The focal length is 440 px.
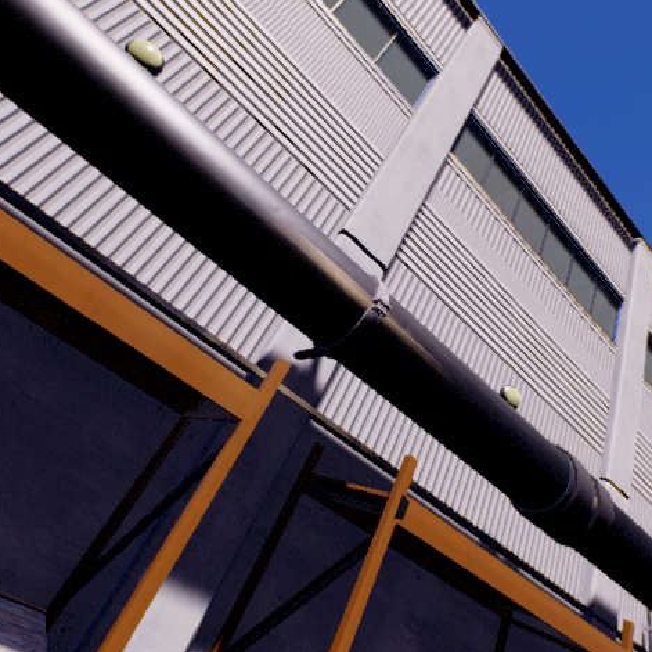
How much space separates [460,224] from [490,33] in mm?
5370

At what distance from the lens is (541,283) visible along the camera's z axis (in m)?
9.66

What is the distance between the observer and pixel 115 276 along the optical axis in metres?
5.02

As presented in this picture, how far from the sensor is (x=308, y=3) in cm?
715

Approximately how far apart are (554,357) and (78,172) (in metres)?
9.28

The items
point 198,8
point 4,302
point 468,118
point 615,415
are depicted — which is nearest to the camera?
point 4,302

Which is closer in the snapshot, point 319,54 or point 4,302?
point 4,302

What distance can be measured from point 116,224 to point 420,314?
4758mm

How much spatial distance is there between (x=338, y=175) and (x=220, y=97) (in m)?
2.08

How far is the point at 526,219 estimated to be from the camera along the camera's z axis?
9.95 m

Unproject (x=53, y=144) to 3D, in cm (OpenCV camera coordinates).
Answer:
(-301, -203, 495)

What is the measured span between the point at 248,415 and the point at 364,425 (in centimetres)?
324

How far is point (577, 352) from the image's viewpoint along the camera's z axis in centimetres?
1001

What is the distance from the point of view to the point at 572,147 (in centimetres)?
1120

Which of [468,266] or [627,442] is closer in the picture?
[468,266]

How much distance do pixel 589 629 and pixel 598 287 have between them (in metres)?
8.41

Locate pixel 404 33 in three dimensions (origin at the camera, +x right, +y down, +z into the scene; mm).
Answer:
(1640, -6052, 8487)

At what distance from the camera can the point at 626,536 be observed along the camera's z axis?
7.04m

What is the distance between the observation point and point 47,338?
4745 mm

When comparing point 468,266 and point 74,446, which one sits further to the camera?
point 468,266

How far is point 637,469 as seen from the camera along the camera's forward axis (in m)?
10.6

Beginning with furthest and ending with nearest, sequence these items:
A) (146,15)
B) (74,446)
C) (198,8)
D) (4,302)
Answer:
1. (198,8)
2. (146,15)
3. (74,446)
4. (4,302)

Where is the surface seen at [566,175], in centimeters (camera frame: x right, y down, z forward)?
(647, -406, 1109)
